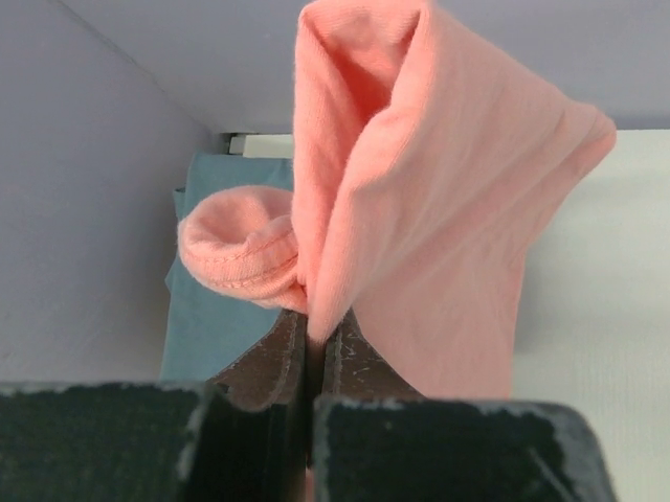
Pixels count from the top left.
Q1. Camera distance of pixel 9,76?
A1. 326 mm.

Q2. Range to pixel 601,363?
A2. 385 mm.

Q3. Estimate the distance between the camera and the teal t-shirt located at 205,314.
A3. 399 mm.

